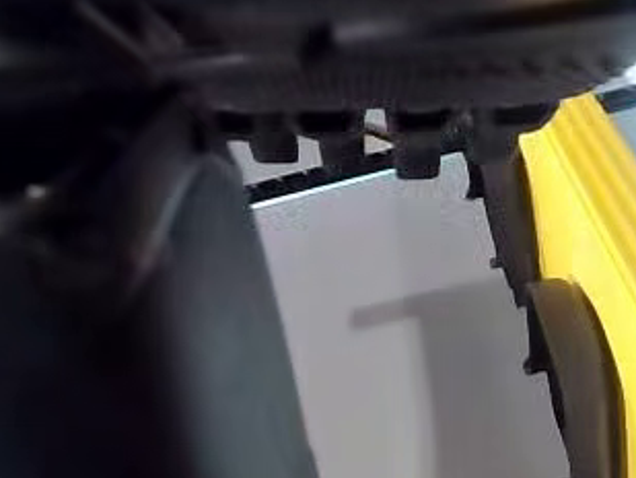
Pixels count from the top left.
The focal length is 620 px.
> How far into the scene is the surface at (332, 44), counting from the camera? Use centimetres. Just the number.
5.9
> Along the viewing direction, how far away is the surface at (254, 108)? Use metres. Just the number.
0.066
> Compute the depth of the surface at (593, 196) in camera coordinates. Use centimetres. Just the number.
36.2
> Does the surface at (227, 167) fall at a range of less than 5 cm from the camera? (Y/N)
N.
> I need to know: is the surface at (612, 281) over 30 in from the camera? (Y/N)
N.
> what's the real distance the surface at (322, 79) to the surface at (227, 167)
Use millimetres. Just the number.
13
